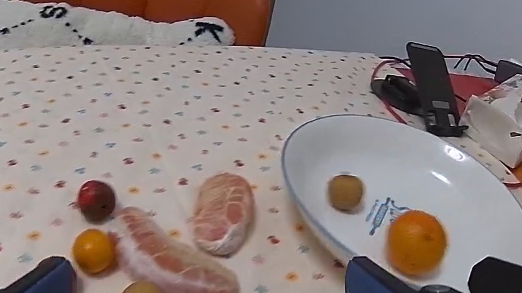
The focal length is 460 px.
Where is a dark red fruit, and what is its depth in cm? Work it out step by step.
Location: (96, 201)
Opposite edges: (83, 214), (111, 186)
Size in the image = sqrt((111 - 83)**2 + (214 - 186)**2) = 40 px
Physical size ~ 2.6 cm
Distance from the camera = focal length * physical size / size in the image = 460 * 2.6 / 40 = 29.9 cm
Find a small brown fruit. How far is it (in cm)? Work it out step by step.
Location: (344, 192)
Opposite edges: (343, 211), (347, 174)
Size in the image = sqrt((347 - 343)**2 + (211 - 174)**2) = 37 px
Physical size ~ 2.8 cm
Distance from the camera = focal length * physical size / size in the image = 460 * 2.8 / 37 = 34.8 cm
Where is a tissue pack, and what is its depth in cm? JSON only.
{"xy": [511, 123], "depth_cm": 43.7}
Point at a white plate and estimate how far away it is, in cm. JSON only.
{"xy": [464, 167], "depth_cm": 37.0}
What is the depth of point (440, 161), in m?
0.382
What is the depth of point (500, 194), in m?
0.338
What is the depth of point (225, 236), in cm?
28.4
